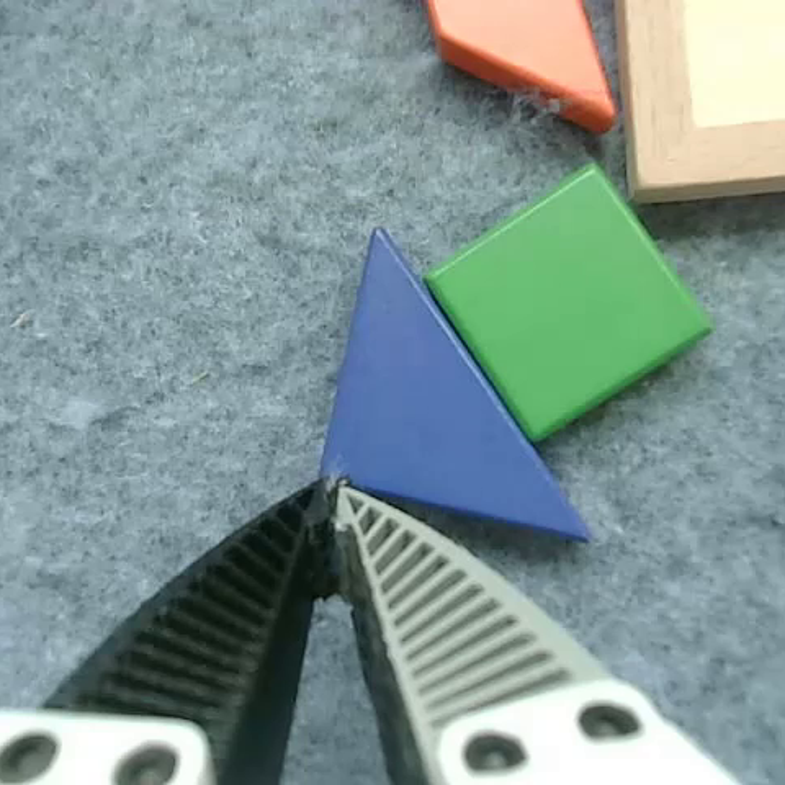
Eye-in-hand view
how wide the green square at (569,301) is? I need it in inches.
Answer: 1.4 in wide.
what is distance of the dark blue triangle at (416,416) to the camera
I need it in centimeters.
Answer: 12.6 cm from the camera.
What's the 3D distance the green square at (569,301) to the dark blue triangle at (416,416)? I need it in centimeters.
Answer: 3.2 cm or so.
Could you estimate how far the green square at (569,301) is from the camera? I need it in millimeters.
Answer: 123 mm from the camera.
